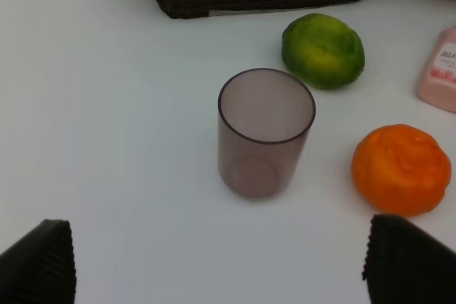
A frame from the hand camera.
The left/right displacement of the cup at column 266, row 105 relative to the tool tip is 4.3 centimeters to the right.
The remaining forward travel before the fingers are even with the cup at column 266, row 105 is 23.1 centimeters.
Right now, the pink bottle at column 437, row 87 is 37.8 centimeters from the gripper tips.
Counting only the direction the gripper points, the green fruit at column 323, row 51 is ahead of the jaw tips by 31.8 centimeters.
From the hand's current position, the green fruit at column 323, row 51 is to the right.
